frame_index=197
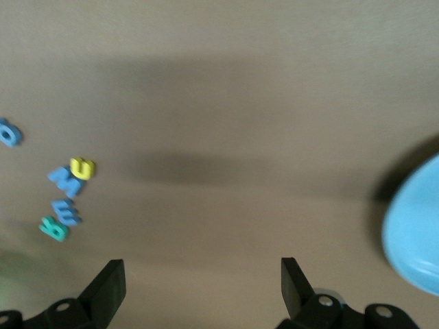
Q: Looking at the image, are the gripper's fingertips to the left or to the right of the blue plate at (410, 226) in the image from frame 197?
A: Left
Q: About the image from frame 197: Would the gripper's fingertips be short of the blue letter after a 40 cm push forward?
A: No
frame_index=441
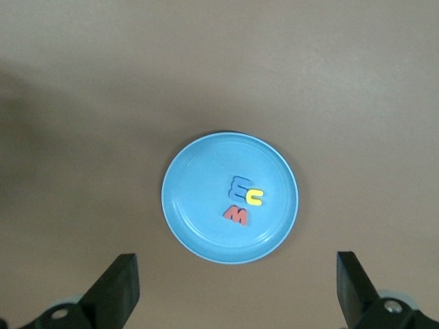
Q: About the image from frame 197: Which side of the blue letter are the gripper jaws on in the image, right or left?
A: Right
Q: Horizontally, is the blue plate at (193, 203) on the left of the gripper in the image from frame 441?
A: Yes
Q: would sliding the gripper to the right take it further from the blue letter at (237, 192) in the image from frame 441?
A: Yes
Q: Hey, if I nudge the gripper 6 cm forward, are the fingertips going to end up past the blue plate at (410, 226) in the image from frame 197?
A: No
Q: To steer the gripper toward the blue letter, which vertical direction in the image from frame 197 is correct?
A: Up
